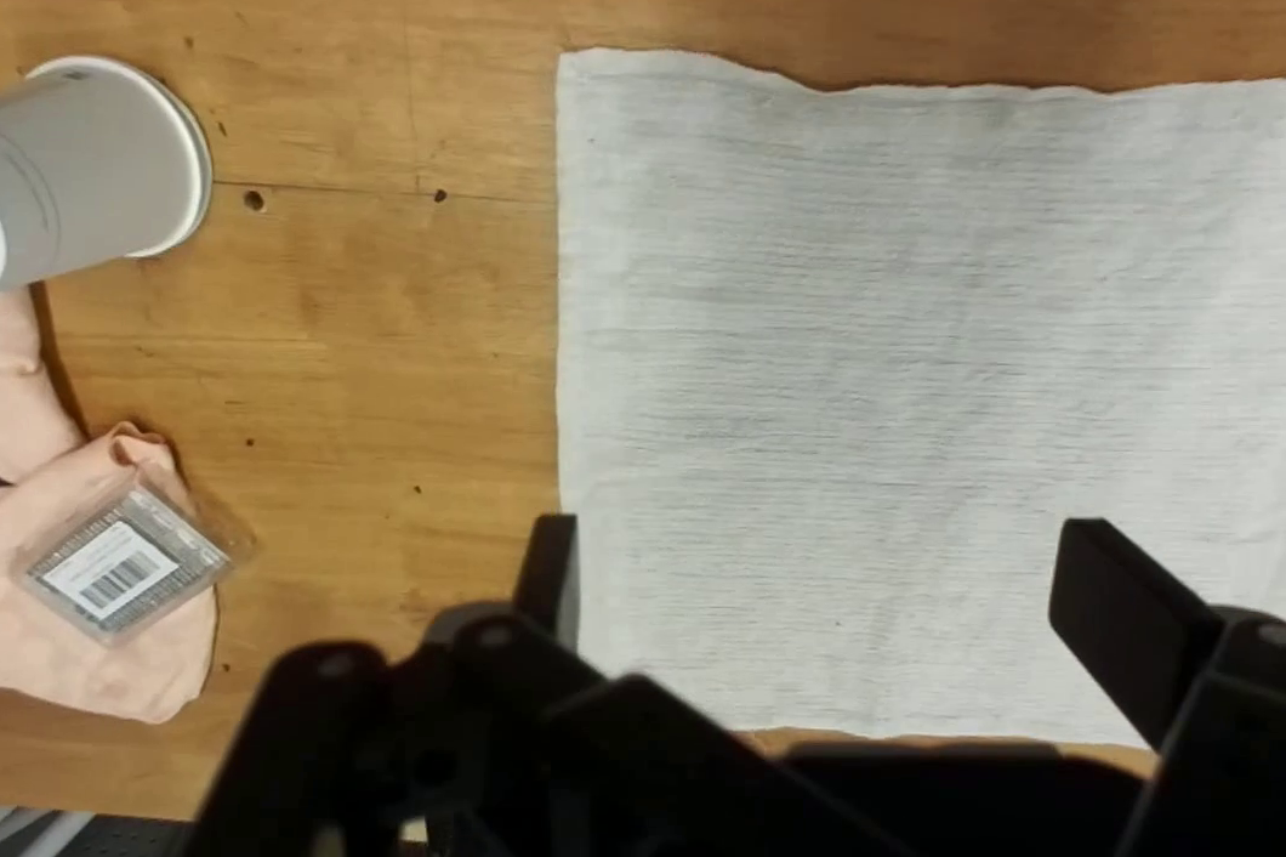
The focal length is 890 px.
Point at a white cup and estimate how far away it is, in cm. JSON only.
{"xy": [41, 181], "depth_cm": 32.6}
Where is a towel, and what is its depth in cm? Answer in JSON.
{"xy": [963, 315], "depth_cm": 42.2}
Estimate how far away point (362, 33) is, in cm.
38.4
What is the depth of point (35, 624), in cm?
52.3
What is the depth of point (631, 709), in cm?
9.3
